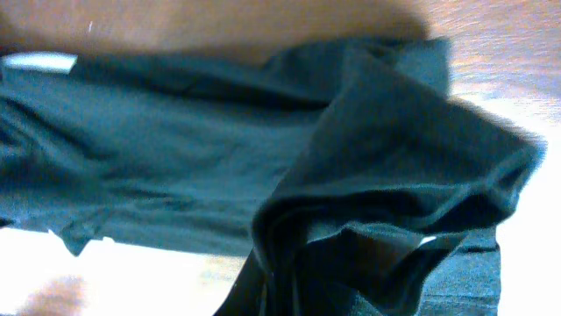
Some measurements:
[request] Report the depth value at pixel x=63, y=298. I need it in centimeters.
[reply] I'd say 37.1 cm.
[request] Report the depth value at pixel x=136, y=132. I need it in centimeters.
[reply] I'd say 24.4 cm.
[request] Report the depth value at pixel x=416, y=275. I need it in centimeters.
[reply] I'd say 19.9 cm.
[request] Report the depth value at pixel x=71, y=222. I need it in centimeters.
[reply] I'd say 29.0 cm.
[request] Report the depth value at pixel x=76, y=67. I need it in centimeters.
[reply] I'd say 24.0 cm.
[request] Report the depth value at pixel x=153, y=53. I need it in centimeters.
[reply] I'd say 23.5 cm.
